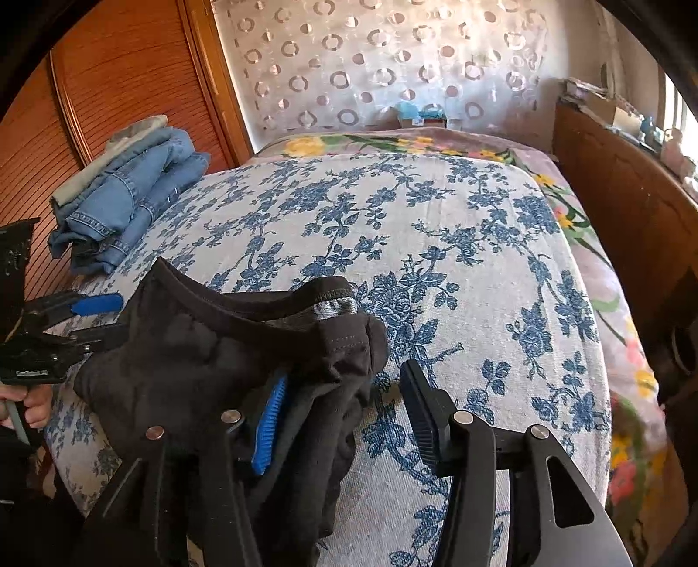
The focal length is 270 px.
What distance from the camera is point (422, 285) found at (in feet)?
0.526

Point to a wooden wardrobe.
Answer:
(109,79)

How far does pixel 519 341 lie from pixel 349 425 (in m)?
0.101

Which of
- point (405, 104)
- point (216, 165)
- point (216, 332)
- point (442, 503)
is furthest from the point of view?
point (405, 104)

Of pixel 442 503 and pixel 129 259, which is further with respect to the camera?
pixel 129 259

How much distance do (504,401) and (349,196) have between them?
210 millimetres

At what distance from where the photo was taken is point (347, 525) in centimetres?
8.7

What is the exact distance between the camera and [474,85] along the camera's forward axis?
120.2 cm

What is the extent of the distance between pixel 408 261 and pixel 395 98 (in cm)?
188.9

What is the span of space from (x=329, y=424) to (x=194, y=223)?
0.291 m

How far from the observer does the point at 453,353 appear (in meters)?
0.130

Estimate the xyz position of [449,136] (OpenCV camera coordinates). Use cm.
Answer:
(45.3, -72.2, 97.0)

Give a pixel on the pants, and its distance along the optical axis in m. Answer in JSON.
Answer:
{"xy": [210, 349], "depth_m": 0.139}

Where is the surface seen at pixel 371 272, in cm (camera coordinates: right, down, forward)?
(1.5, -1.8, 17.4)

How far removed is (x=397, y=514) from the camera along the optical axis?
0.285 feet

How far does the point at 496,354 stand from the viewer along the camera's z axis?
0.125 meters

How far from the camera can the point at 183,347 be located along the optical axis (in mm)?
140

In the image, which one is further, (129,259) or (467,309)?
(129,259)

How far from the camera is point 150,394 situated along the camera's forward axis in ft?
0.405
